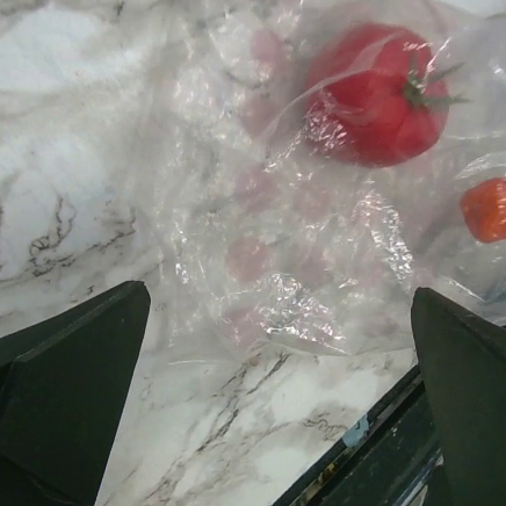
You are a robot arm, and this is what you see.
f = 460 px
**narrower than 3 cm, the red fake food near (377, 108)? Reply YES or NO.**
NO

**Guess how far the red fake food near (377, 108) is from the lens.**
Roughly 9.0 in.

